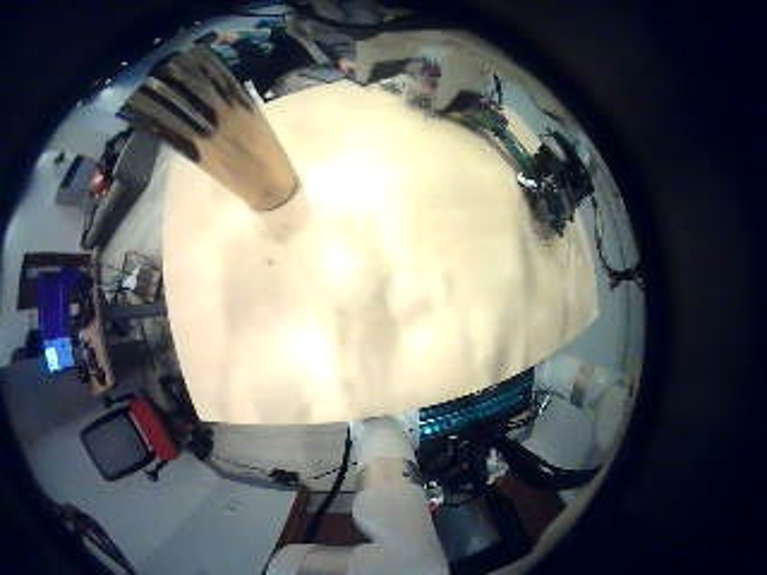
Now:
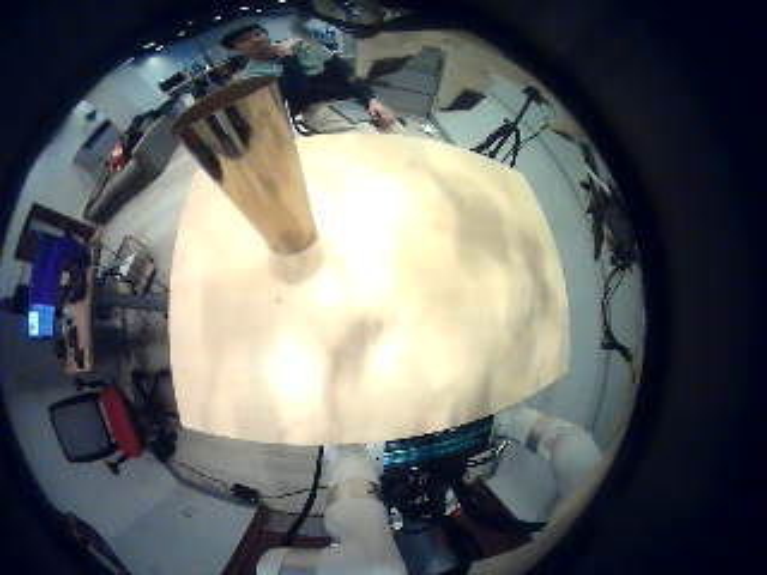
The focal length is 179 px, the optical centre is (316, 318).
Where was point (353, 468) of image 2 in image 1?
[383, 445]
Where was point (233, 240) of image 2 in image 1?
[217, 214]
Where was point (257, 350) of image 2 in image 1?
[259, 323]
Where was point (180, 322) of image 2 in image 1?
[179, 308]
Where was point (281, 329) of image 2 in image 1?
[280, 294]
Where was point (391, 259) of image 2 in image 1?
[393, 193]
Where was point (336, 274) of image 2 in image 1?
[332, 220]
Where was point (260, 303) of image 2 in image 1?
[253, 270]
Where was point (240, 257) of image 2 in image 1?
[226, 228]
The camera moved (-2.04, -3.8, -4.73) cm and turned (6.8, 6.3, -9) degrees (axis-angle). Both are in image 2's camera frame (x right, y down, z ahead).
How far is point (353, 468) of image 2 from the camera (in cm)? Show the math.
Same point in image 1: (383, 445)
Lens distortion: too large to triangulate
Estimated depth ≈ 26.0 cm
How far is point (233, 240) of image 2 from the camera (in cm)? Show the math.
Same point in image 1: (217, 214)
Lens distortion: too large to triangulate
Estimated depth ≈ 35.7 cm
